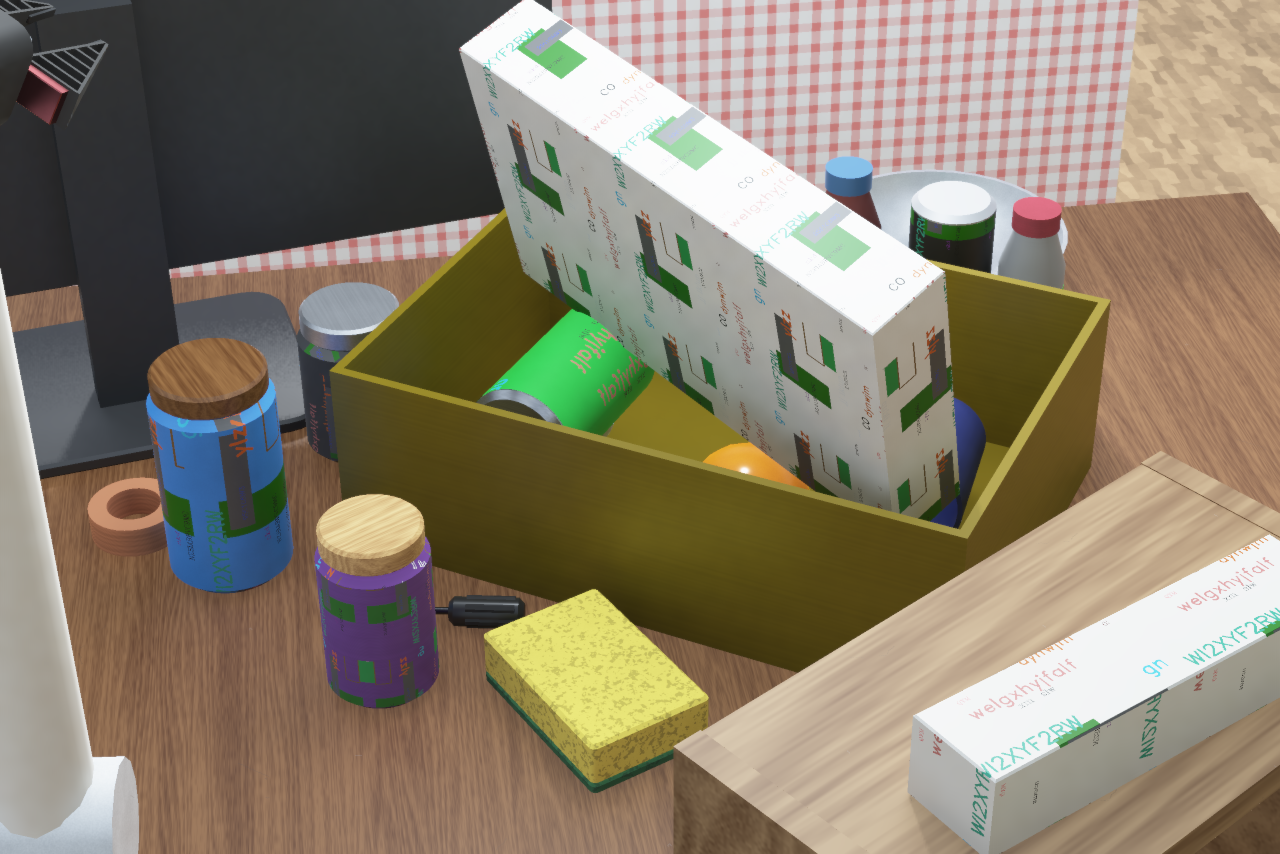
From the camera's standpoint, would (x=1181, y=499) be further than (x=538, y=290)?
No

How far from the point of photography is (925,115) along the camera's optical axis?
2.018 metres

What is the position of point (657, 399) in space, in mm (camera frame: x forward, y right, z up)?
(1522, 11, 18)

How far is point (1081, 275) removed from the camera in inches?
65.11

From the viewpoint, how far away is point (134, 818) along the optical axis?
3.514 ft

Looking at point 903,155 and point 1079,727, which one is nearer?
point 1079,727

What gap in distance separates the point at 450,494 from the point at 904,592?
27.4 cm

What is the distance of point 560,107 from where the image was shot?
125.0cm

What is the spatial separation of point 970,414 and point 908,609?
1.578 feet

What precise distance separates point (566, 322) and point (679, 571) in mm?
189

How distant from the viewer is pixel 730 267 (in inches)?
47.40

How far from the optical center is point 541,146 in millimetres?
1290

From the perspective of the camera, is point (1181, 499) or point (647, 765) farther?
point (647, 765)

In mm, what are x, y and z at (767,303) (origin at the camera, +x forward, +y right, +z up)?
(1198, 65, 63)

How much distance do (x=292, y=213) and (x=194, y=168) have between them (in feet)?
0.236

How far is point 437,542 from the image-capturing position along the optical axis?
4.496ft

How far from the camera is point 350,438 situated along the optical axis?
135.7 cm

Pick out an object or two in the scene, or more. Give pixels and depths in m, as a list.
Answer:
- screwdriver (483,610): 1.322 m
